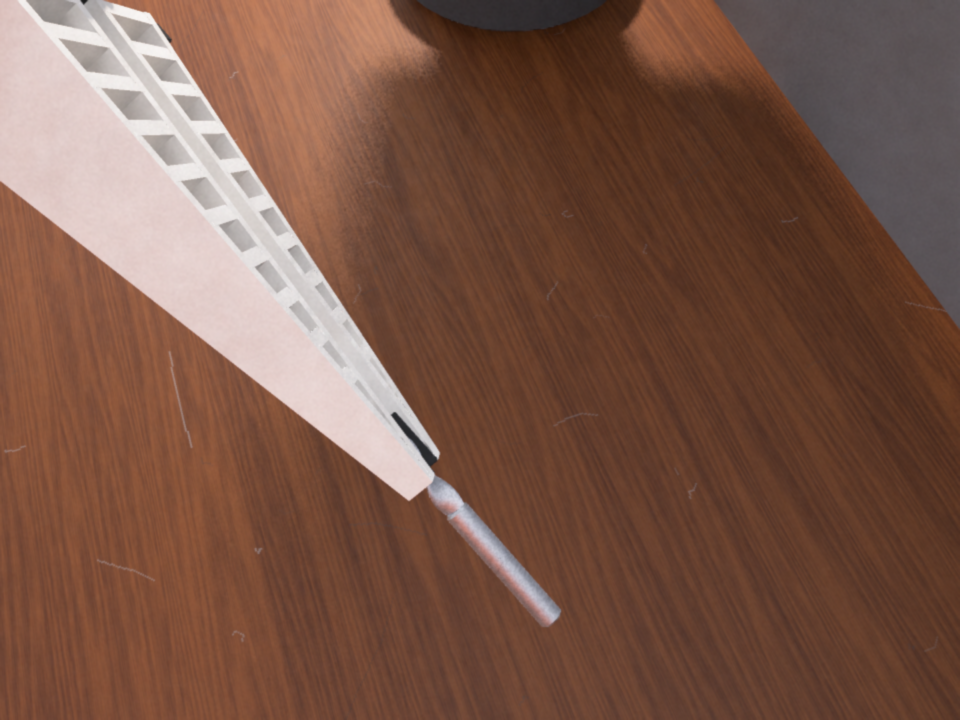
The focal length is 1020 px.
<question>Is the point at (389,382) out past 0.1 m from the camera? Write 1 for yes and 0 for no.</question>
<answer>1</answer>
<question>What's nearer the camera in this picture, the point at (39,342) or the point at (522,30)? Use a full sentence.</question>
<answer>Of the two, the point at (39,342) and the point at (522,30), the one nearest the camera is the point at (39,342).</answer>
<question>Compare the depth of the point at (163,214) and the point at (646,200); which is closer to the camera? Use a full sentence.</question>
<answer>Of the point at (163,214) and the point at (646,200), the shallower in depth is the point at (163,214).</answer>
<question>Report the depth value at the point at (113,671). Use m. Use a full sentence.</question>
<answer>From the viewpoint of this photo, the point at (113,671) is 0.379 m away.</answer>
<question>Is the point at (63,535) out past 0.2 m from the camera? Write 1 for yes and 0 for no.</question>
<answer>1</answer>
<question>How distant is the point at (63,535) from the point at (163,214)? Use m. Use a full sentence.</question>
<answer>From the point at (163,214) to the point at (63,535) it is 0.272 m.</answer>
